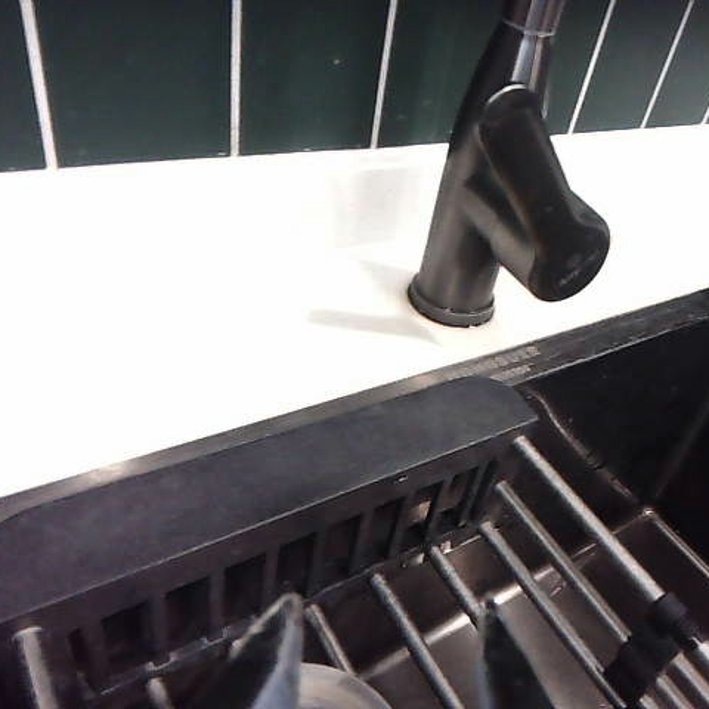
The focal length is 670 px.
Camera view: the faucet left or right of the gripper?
For the faucet, it's right.
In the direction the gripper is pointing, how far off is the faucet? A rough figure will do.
Something like 18 cm.
